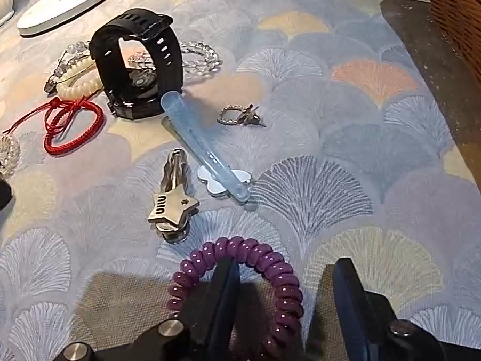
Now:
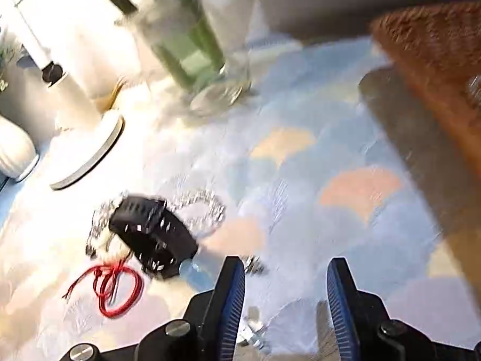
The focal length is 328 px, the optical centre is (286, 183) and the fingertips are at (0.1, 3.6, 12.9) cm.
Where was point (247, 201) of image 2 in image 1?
[249, 60]
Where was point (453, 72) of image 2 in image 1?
[475, 21]
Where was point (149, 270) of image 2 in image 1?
[118, 105]
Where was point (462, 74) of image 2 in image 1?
out of view
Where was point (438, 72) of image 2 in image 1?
[462, 15]
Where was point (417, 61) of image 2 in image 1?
out of view
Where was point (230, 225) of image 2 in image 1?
[225, 77]
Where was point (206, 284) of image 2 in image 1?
[191, 123]
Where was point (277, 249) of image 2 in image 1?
[279, 106]
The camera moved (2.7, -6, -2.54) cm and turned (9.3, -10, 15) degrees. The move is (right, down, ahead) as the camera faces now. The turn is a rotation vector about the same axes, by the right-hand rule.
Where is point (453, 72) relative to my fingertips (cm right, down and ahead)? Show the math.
In image 1: (475, 21)
Lens distortion: too large to triangulate
Estimated depth ≈ 27.4 cm
Right of the camera ≈ 16.0 cm
Down from the camera ≈ -10.7 cm
Offset = (right, down, depth) − fingertips = (16.0, -10.7, 27.4) − (0.1, 3.6, 12.9) = (15.9, -14.3, 14.5) cm
Between the fingers? no
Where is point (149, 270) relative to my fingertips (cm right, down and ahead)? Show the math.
In image 1: (118, 105)
Lens distortion: too large to triangulate
Estimated depth ≈ 23.1 cm
Right of the camera ≈ -10.6 cm
Down from the camera ≈ 6.7 cm
Offset = (right, down, depth) − fingertips = (-10.6, 6.7, 23.1) − (0.1, 3.6, 12.9) = (-10.7, 3.1, 10.2) cm
Between the fingers? no
